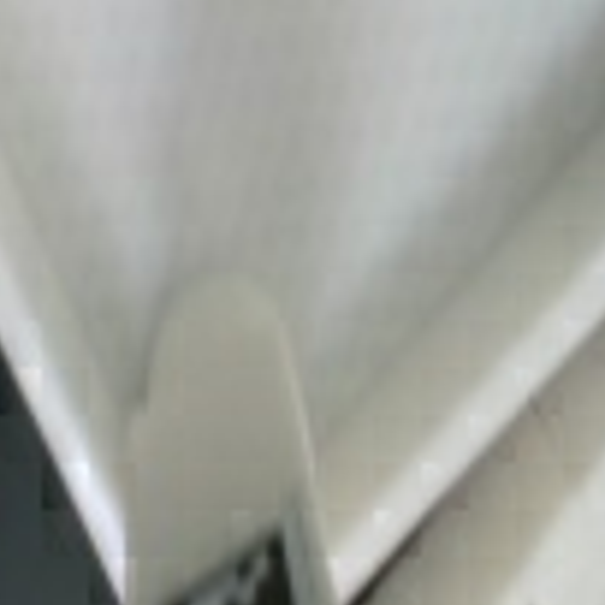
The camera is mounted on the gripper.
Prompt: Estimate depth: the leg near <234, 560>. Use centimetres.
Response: 12.8 cm

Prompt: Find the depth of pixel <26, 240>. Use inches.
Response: 7.0 in

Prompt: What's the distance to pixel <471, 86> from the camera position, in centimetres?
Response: 20.0 cm

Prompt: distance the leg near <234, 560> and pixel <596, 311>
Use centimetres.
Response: 8.7 cm

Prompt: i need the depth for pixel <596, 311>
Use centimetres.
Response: 18.4 cm

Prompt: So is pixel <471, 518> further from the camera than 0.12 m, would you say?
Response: yes

